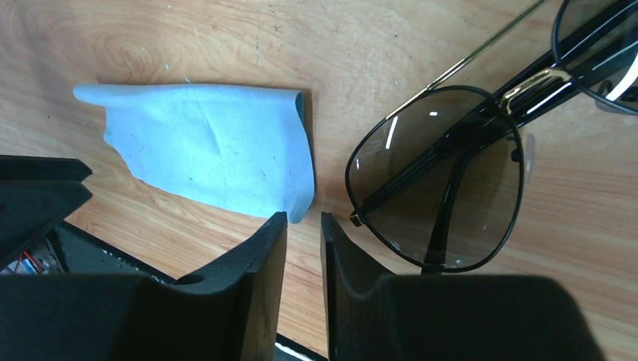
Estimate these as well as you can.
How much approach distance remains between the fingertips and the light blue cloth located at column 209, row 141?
approx. 38 mm
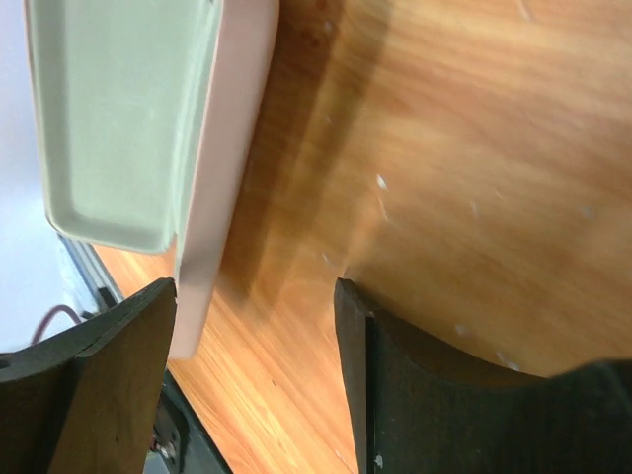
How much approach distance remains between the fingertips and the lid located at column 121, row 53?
approx. 83 mm
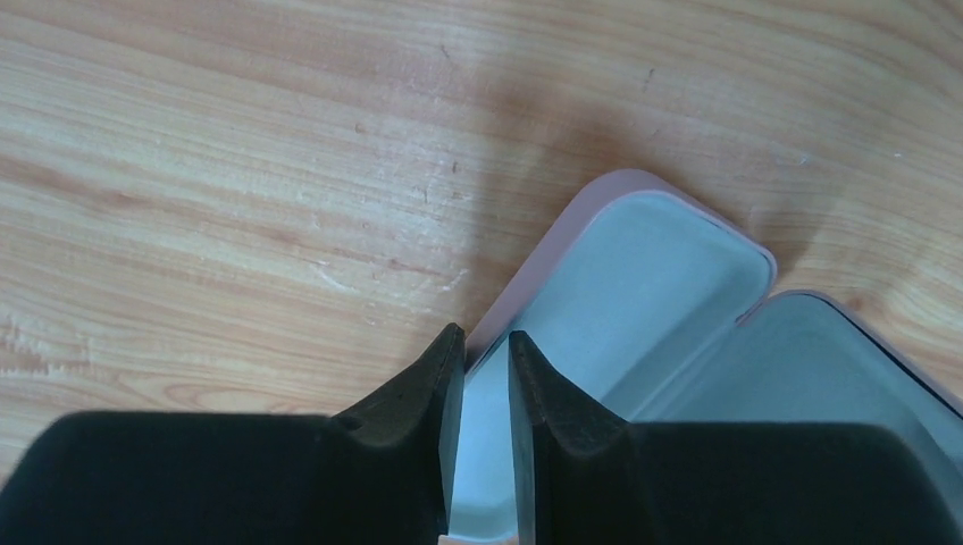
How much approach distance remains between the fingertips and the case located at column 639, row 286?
approx. 16 mm
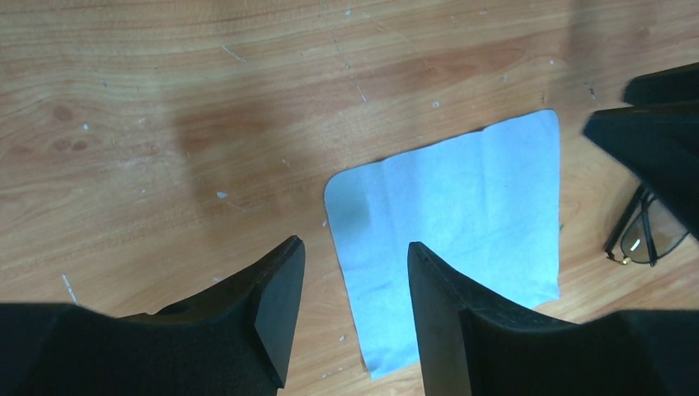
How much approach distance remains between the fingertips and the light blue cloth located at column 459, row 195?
approx. 43 mm
